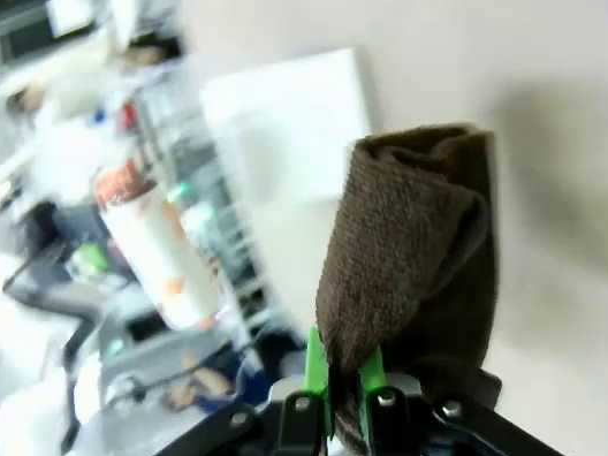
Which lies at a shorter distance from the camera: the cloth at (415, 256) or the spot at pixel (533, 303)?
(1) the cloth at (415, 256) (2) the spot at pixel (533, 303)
(1)

